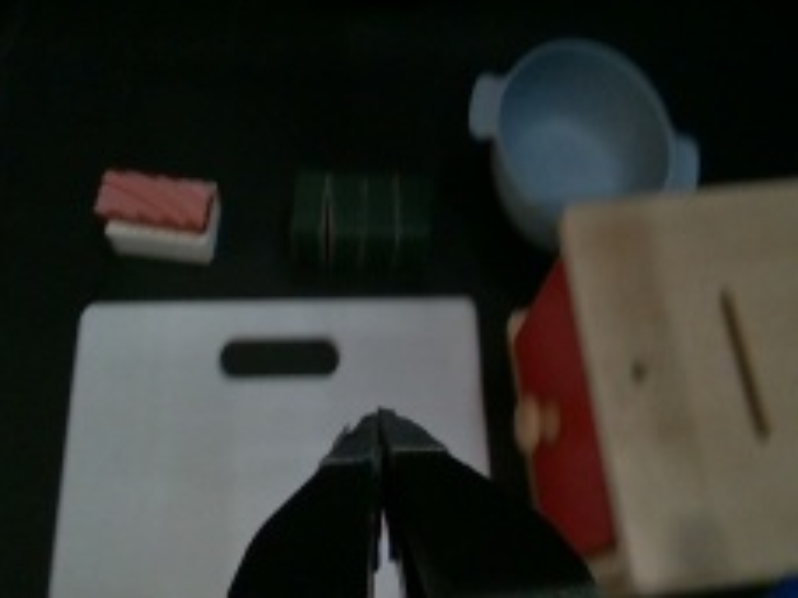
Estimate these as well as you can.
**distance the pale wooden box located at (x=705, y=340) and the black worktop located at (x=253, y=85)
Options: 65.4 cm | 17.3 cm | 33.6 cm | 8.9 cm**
33.6 cm

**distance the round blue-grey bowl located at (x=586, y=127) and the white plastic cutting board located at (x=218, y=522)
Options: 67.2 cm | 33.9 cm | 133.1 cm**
33.9 cm

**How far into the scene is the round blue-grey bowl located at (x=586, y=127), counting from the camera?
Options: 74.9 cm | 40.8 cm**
40.8 cm

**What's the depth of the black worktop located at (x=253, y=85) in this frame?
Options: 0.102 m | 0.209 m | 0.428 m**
0.428 m

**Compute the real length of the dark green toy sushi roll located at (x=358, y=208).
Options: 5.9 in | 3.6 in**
3.6 in

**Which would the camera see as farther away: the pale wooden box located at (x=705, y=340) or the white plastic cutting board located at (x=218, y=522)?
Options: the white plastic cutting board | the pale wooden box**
the white plastic cutting board

